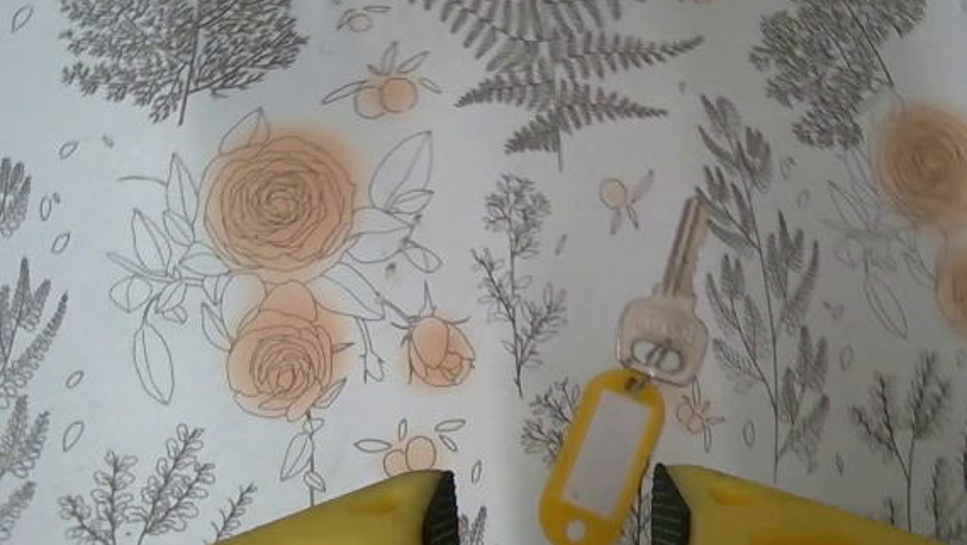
(1) Which vertical direction in the image is the yellow tag from the silver-toned key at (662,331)? Answer up or down.
Solution: Down.
(2) Tell me if the fingertips are on the left or right side of the silver-toned key as seen in the image.
Solution: Left.
(3) Would the fingertips move past the yellow tag with the gripper advancing 4.1 cm?
Solution: No.
(4) Which sideways move, left or right, lines the gripper up with the yellow tag?
Solution: Right.
